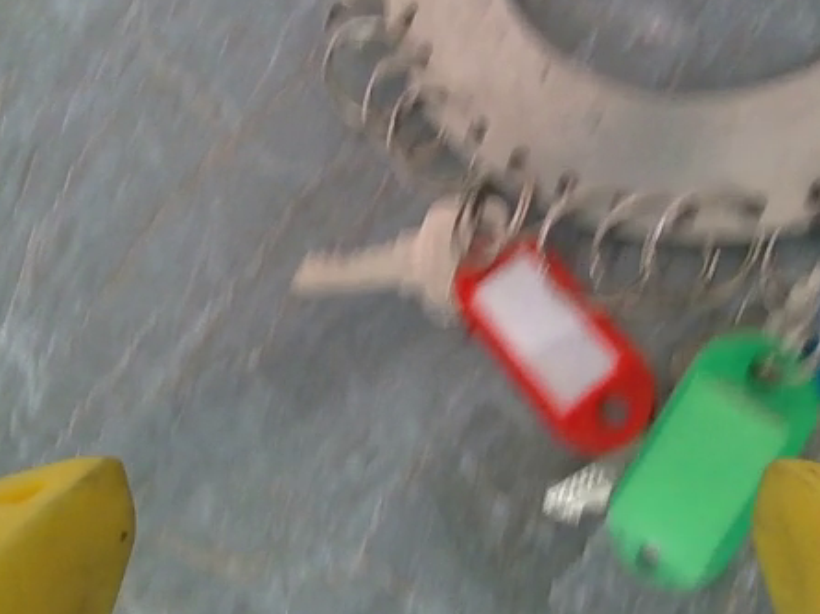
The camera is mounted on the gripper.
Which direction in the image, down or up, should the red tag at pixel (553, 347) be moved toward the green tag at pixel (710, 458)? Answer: down
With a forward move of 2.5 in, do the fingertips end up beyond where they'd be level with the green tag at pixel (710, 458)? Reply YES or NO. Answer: YES
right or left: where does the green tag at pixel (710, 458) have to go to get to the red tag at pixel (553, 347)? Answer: left
